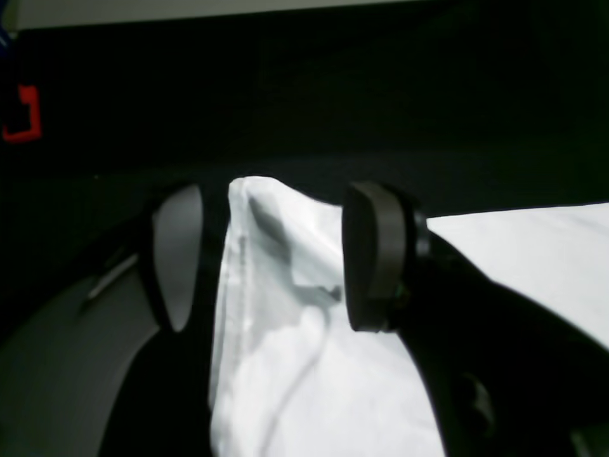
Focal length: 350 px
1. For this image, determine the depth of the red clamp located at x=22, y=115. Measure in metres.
The red clamp located at x=22, y=115 sits about 0.294 metres away.
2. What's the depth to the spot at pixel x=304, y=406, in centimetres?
Estimated at 21.9 centimetres.
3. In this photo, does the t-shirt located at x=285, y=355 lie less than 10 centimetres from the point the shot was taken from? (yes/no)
No.
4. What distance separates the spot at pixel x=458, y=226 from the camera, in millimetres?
262 millimetres, roughly.
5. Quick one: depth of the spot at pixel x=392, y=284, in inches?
Around 3.2 inches.
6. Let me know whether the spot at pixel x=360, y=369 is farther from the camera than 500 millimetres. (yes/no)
No.
